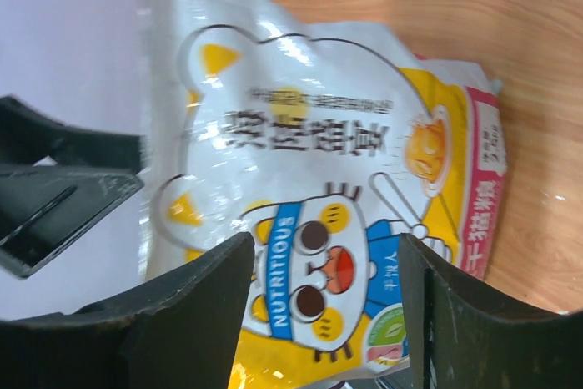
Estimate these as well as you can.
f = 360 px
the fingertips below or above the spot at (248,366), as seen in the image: above
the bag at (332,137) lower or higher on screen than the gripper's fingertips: higher
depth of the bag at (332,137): 25 cm
